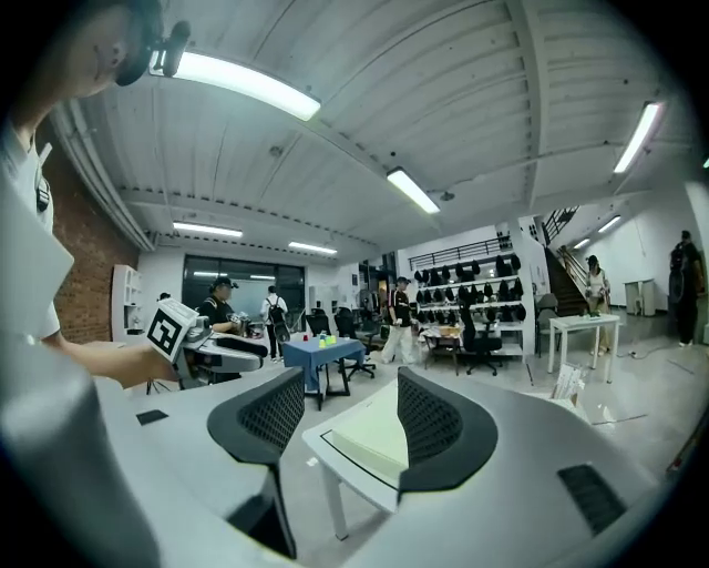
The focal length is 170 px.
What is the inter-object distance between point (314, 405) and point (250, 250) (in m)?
4.124

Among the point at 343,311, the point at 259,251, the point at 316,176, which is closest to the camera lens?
the point at 316,176

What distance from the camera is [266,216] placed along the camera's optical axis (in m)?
2.719

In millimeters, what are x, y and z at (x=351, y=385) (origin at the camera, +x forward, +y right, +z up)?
(2237, 3, -1464)

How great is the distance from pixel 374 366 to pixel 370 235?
2.966 m

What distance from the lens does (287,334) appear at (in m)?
3.193

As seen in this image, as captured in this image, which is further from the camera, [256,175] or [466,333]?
[466,333]

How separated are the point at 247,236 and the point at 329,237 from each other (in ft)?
6.501

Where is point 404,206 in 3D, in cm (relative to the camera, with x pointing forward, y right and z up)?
(280.9, 96.6, 141.2)

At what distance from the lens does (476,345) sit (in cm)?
216.3

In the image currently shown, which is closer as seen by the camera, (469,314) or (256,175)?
(256,175)

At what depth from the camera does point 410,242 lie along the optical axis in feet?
13.629

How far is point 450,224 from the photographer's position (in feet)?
11.215

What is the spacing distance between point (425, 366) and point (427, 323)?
938 millimetres

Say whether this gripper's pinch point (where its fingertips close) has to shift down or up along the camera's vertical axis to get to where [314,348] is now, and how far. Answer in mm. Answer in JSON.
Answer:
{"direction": "down", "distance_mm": 618}

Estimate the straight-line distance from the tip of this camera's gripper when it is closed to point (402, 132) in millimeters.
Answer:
2113

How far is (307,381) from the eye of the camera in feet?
4.953

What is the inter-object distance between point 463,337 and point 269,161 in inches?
142.67

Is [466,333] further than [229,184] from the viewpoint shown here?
Yes

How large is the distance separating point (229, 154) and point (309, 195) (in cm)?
127.1

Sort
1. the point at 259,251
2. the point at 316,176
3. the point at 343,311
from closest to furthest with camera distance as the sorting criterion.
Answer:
1. the point at 316,176
2. the point at 343,311
3. the point at 259,251

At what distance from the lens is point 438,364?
8.574 feet

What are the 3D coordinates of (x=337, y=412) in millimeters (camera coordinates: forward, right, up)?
(1614, -158, -1419)

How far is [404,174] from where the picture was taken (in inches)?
61.62

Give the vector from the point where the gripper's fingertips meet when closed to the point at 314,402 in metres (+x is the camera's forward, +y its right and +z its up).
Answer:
(1.695, -0.453, -1.389)

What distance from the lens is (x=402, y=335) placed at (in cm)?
296.8

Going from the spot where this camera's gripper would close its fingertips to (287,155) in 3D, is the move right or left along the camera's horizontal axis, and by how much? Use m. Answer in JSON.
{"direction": "left", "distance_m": 0.730}
